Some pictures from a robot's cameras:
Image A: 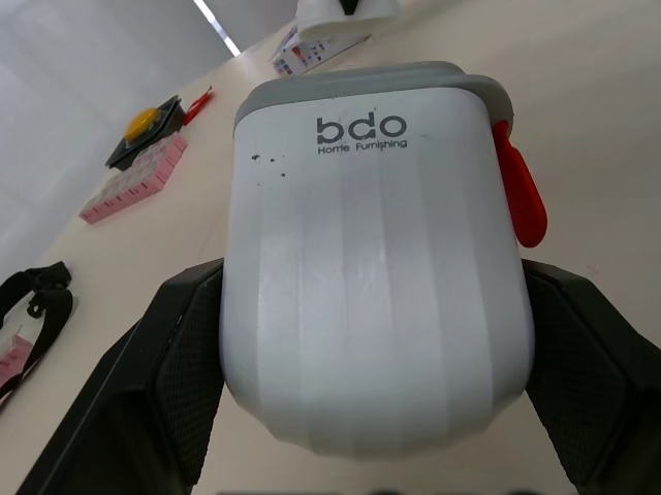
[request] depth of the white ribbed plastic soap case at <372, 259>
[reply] Approximately 7.4 cm.
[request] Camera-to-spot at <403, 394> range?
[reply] Approximately 6.6 cm.
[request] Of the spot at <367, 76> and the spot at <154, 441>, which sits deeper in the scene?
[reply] The spot at <367, 76>.
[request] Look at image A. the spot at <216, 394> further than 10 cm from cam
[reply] Nope.
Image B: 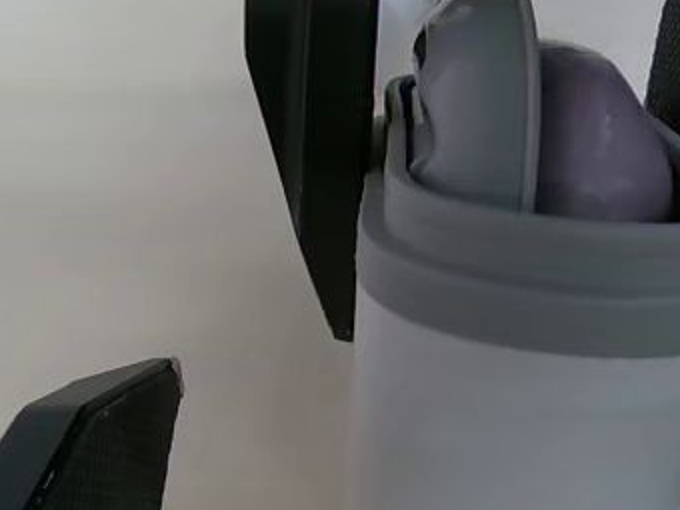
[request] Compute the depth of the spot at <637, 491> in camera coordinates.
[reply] Approximately 8.0 cm.
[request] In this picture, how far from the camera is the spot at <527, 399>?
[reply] Approximately 7.3 cm.
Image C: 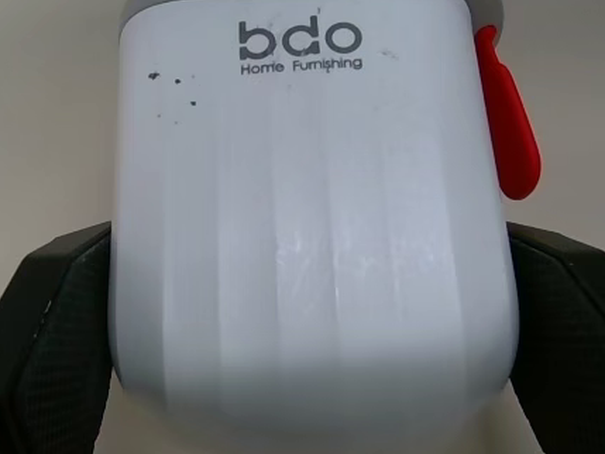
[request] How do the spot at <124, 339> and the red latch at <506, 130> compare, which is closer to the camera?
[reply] The spot at <124, 339>.
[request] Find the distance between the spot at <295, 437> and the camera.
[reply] Approximately 7.0 cm.
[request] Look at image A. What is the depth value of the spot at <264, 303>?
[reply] Approximately 7.4 cm.
